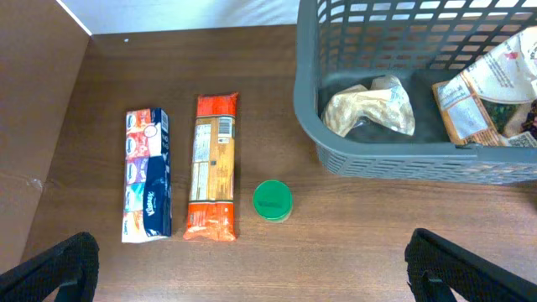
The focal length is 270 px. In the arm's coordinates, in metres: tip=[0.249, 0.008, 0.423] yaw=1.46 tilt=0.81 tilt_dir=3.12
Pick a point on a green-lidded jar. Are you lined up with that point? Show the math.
Green-lidded jar: pixel (273, 197)
Where the gripper would land if lowered straight down: (290, 251)
Gap right in the picture ≈ -0.026 m
Gap up in the picture ≈ 0.084 m
Picture right, in the arm's axes = (cos(yaw), sin(yaw)) = (cos(1.46), sin(1.46)) = (0.111, 0.994)
Picture up, in the arm's axes = (-sin(yaw), cos(yaw)) = (-0.994, 0.111)
Move = gap right · picture right + gap up · picture up = -0.026 · (0.111, 0.994) + 0.084 · (-0.994, 0.111) = (-0.086, -0.017) m
New position = tip + move = (0.249, 0.008) + (-0.086, -0.017) = (0.163, -0.009) m
Distance to move = √((-0.086)² + (-0.017)²) = 0.088 m
Lined up (within 0.02 m)? 0.088 ≥ 0.02, so no
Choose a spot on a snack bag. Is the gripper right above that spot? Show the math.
Snack bag: pixel (210, 225)
Where the gripper would land if lowered straight down: (290, 251)
Gap right in the picture ≈ -0.148 m
Gap up in the picture ≈ 0.044 m
Picture right, in the arm's axes = (cos(yaw), sin(yaw)) = (cos(1.46), sin(1.46)) = (0.111, 0.994)
Picture up, in the arm's axes = (-sin(yaw), cos(yaw)) = (-0.994, 0.111)
Move = gap right · picture right + gap up · picture up = -0.148 · (0.111, 0.994) + 0.044 · (-0.994, 0.111) = (-0.060, -0.142) m
New position = tip + move = (0.249, 0.008) + (-0.060, -0.142) = (0.189, -0.134) m
Distance to move = √((-0.060)² + (-0.142)²) = 0.154 m
Lined up (within 0.02 m)? 0.154 ≥ 0.02, so no
